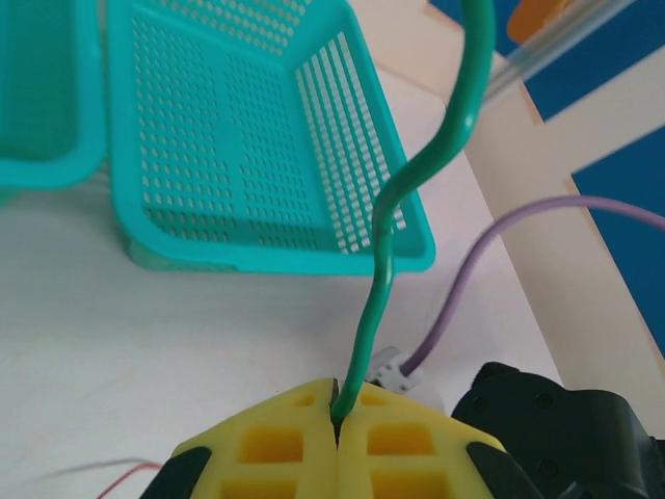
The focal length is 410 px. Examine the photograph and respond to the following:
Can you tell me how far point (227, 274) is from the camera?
1.118 ft

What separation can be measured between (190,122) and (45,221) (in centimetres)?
16.3

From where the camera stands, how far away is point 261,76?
1.554ft

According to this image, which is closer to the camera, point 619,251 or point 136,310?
point 136,310

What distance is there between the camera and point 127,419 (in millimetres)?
253

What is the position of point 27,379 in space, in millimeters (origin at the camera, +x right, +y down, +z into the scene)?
(-174, 75, 230)

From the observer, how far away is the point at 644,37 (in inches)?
25.21

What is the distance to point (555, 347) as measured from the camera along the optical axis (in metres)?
0.712

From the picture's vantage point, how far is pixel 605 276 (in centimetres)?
66.2

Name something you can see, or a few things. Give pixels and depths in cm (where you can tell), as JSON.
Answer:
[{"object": "teal basket", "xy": [260, 135], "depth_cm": 43.2}, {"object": "green cable", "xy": [384, 260]}]

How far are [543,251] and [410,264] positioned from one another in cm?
51.4

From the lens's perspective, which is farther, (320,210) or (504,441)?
(320,210)

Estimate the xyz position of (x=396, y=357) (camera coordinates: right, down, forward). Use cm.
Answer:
(4.3, 7.3, 27.8)

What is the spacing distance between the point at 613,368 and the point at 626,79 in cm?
46.6

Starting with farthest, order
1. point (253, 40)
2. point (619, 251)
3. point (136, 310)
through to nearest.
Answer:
point (619, 251)
point (253, 40)
point (136, 310)

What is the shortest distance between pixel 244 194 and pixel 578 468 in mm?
324

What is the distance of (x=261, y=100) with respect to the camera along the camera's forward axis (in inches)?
18.04

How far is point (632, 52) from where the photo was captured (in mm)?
651
